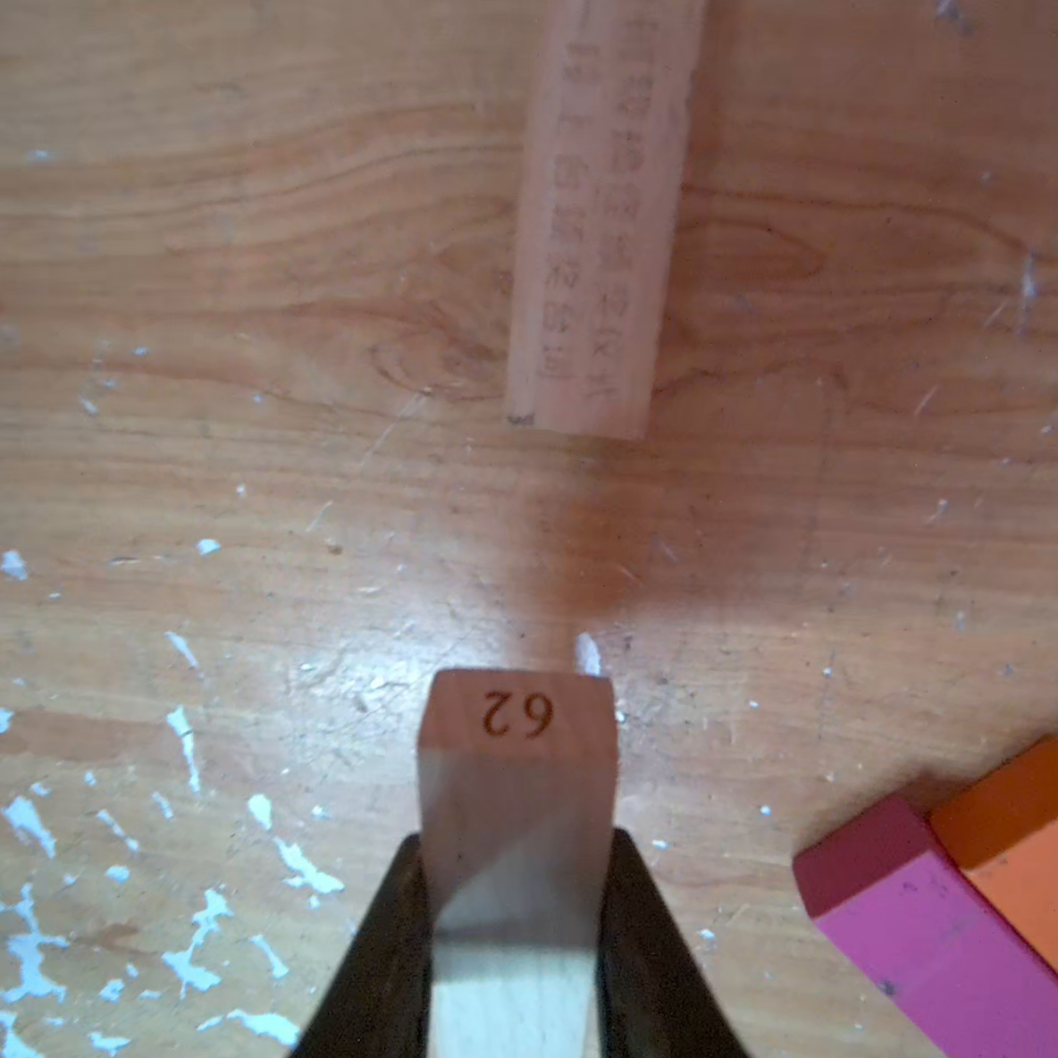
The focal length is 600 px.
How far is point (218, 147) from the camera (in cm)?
11.1
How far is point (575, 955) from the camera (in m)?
0.078
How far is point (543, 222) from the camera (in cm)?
9.4
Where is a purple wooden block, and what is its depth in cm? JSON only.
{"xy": [889, 899], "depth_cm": 12.1}
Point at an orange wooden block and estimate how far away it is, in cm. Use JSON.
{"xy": [1038, 832], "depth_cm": 11.3}
